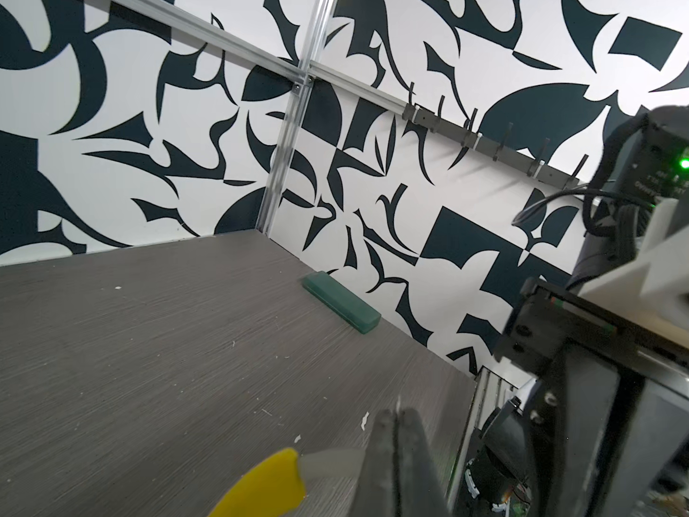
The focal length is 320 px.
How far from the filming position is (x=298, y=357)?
588 mm

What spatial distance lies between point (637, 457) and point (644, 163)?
0.434 feet

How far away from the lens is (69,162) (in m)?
0.59

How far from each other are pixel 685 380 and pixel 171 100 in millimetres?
793

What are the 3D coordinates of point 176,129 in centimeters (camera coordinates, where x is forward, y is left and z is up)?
(69.8, 33.0, 24.4)

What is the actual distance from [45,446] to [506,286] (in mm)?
742

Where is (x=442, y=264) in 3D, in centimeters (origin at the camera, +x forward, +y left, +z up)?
(75.5, -24.7, -1.3)

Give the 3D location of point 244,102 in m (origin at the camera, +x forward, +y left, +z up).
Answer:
(0.781, 0.225, 0.341)

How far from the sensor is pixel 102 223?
67.5 cm

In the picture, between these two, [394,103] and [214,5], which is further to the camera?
[394,103]

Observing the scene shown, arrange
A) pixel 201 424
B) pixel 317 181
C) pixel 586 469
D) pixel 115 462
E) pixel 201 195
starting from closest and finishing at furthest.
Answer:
pixel 586 469
pixel 115 462
pixel 201 424
pixel 201 195
pixel 317 181

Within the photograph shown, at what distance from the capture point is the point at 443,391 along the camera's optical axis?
0.63m

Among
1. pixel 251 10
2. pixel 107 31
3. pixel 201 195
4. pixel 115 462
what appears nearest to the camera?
pixel 115 462

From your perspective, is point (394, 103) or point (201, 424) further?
point (394, 103)

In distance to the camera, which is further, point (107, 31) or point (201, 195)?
point (201, 195)

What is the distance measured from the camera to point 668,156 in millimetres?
132

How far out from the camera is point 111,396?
441mm

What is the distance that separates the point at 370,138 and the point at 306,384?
557 millimetres

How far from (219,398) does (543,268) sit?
640 mm

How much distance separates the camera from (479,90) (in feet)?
2.13

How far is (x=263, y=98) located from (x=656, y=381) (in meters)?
0.88

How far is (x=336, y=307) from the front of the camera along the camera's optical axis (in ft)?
2.42

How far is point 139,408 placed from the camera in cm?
43.7
